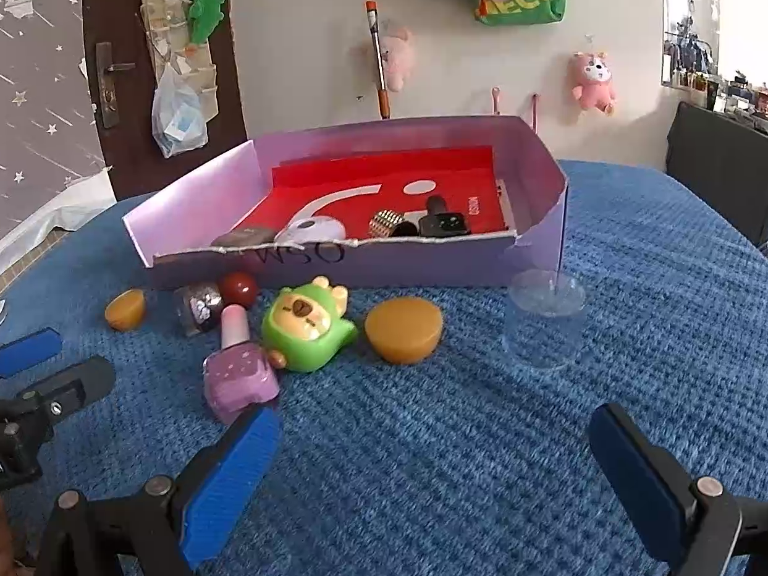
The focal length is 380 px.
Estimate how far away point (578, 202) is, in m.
0.338
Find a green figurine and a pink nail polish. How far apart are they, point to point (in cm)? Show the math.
Green figurine: pixel (306, 330), depth ≈ 16.8 cm
Pink nail polish: pixel (240, 377), depth ≈ 15.5 cm
Gap across the image ≈ 3.6 cm
Depth gap = 16.8 − 15.5 = 1.3 cm
Straight-line distance = √(gap across the image² + depth gap²) = √(3.6² + 1.3²) = 3.8 cm
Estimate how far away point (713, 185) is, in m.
1.025
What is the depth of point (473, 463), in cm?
13.7
